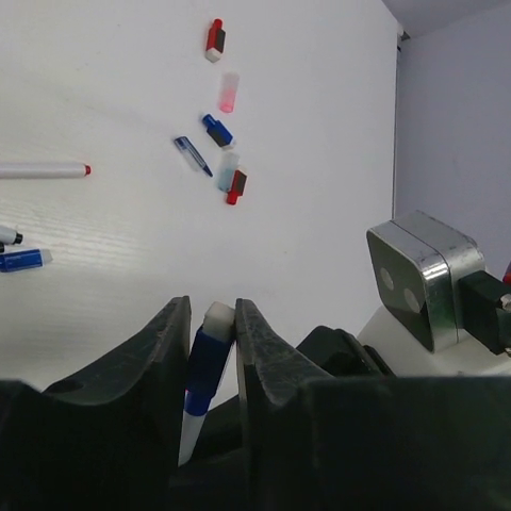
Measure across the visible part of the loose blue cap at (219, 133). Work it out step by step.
Actual span ~ 3.7 cm
Edges: (204, 116), (230, 145)
Span in the image = sqrt((230 - 204)**2 + (145 - 116)**2) = 39 px
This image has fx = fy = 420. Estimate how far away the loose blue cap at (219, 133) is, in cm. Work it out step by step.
Distance = focal length * actual span / span in the image = 420 * 3.7 / 39 = 39.8 cm
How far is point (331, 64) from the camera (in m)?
0.567
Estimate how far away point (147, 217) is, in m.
0.348
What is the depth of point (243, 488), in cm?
15.0
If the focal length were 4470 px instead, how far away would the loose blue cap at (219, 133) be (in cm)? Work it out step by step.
Distance = focal length * actual span / span in the image = 4470 * 3.7 / 39 = 424.1 cm
